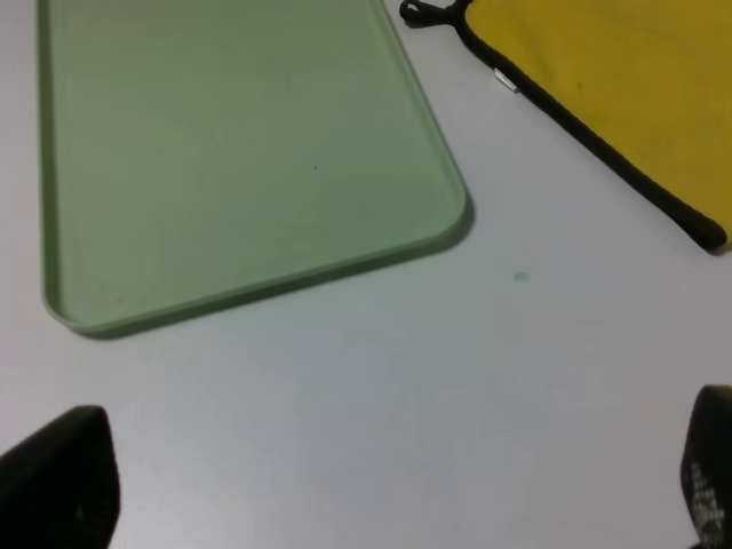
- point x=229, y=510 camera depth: 36 centimetres
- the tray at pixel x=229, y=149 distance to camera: 48 centimetres
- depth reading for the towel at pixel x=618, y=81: 49 centimetres
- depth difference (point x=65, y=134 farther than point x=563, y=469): 13 centimetres
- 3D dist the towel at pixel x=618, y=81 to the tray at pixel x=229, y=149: 27 centimetres
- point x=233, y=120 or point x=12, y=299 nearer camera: Point x=12, y=299
